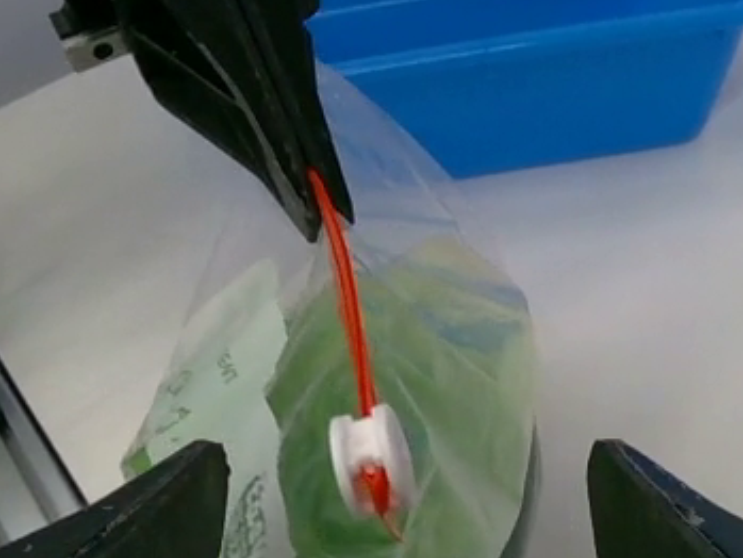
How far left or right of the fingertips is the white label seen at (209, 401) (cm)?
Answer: left 5.4 centimeters
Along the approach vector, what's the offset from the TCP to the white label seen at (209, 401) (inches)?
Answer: about 2.0 inches
